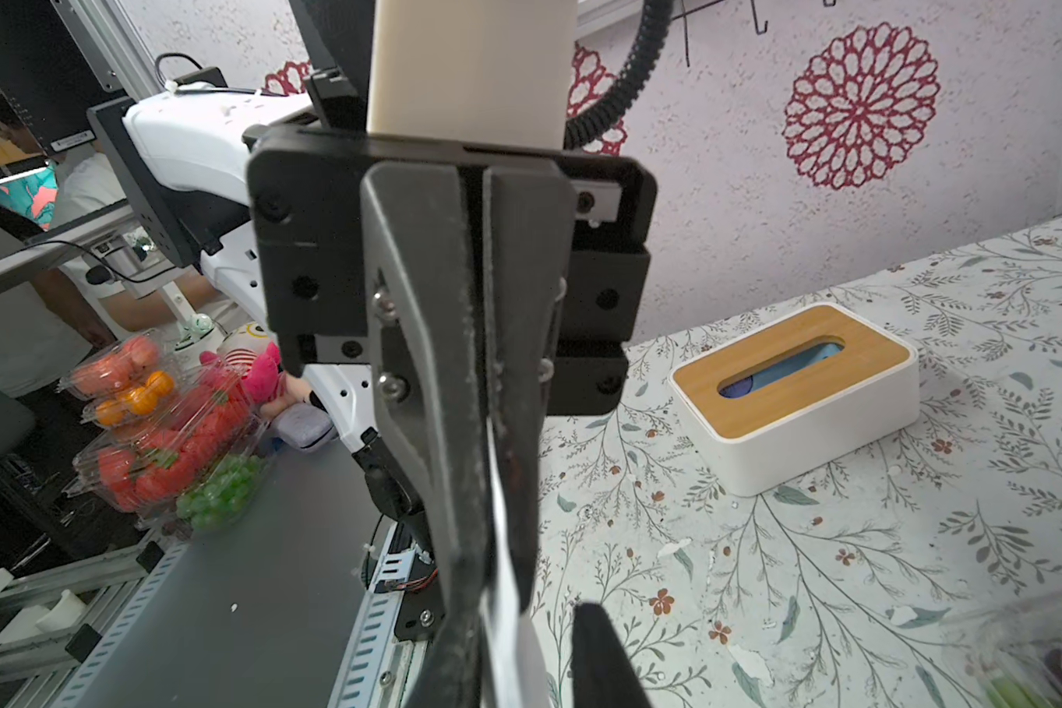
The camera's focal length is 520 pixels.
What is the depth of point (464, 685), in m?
0.07
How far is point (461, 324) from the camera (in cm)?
9.2
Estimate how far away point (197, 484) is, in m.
0.69
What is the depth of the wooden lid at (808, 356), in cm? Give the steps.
Real span: about 17.1 cm
Edge pixels: (696, 408), (872, 328)
Apparent span = sqrt((872 - 696)^2 + (408 - 328)^2) = 193 px
Distance from the camera = focal length * real span / apparent span = 520 * 17.1 / 193 = 46.1 cm
